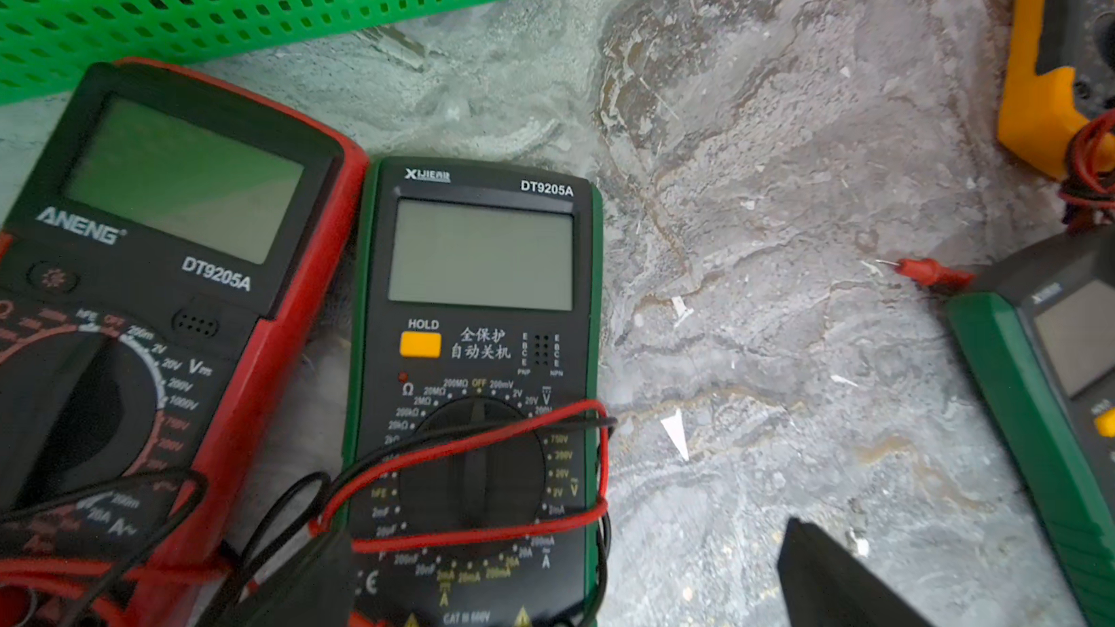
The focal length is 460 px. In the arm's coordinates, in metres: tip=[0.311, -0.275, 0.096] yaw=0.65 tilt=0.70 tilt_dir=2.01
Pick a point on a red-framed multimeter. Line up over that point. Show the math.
Red-framed multimeter: at (113, 349)
Spot straight below the gripper: (540, 494)
Gap right in the picture ≈ -0.123 m
Gap up in the picture ≈ 0.040 m
Picture right, in the arm's axes = (cos(yaw), sin(yaw)) = (cos(0.65), sin(0.65)) = (0.796, 0.605)
Picture up, in the arm's axes = (-sin(yaw), cos(yaw)) = (-0.605, 0.796)
Move = gap right × picture right + gap up × picture up = -0.123 × (0.796, 0.605) + 0.040 × (-0.605, 0.796) = (-0.122, -0.043) m
New position = tip + move = (0.311, -0.275) + (-0.122, -0.043) = (0.189, -0.318) m
Length of the move = √((-0.122)² + (-0.043)²) = 0.129 m
Lined up already (within 0.02 m)? 0.129 ≥ 0.02, so no
